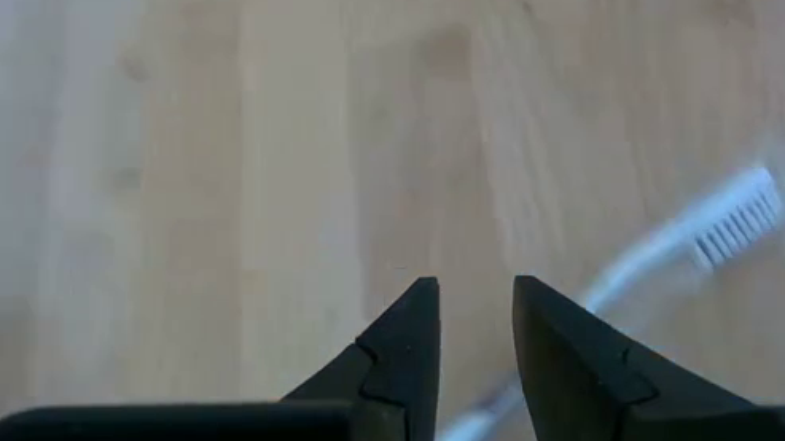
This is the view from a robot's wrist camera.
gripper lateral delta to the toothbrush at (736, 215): 8cm to the right
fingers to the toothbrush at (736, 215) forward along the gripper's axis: 4cm
